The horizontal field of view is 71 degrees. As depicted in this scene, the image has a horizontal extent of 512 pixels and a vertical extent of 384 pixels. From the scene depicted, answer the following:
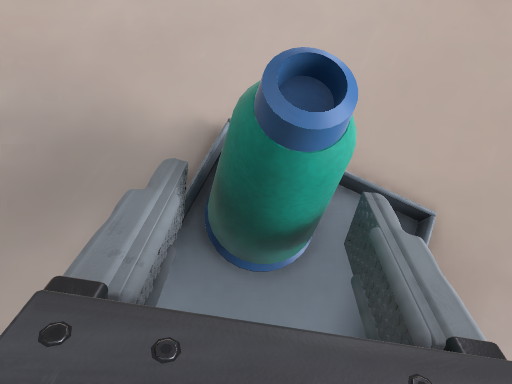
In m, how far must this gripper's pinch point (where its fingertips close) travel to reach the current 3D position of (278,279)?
0.06

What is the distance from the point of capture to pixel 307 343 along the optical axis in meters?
0.06

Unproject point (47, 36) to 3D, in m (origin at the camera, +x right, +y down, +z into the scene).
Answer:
(-0.136, -0.101, 0.232)

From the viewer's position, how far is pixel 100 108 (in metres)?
0.22

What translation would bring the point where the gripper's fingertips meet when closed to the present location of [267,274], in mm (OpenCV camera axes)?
(0, 39, 37)

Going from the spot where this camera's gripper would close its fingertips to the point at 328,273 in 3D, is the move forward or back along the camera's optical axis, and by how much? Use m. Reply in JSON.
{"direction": "forward", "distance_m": 0.040}

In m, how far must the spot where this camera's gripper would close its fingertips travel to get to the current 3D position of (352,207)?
0.07

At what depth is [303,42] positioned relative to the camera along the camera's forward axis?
0.25 meters

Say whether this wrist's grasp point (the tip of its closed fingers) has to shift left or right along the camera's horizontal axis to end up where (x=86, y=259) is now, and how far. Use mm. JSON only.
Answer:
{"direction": "left", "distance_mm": 47}

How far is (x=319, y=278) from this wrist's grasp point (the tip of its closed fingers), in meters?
0.06

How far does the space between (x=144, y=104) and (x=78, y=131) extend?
42 millimetres

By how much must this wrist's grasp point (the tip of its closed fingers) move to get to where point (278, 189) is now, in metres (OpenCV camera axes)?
(0.001, -0.006, -0.048)

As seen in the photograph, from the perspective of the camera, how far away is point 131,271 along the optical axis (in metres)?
0.09

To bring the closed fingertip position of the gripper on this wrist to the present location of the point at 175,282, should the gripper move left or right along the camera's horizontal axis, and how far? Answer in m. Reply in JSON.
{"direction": "left", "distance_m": 0.048}

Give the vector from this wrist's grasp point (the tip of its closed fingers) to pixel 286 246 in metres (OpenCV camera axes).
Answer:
(0.007, 0.018, 0.002)

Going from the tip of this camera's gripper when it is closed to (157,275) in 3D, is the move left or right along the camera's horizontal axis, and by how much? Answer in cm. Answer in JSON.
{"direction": "left", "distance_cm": 3.8}

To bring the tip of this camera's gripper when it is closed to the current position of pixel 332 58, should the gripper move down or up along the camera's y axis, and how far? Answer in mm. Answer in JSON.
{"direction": "up", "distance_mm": 40}

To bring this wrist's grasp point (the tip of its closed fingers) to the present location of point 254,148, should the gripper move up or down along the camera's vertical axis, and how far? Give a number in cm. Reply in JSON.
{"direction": "up", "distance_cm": 1.8}

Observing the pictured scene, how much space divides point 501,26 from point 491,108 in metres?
0.08

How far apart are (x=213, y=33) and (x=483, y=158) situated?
199 millimetres
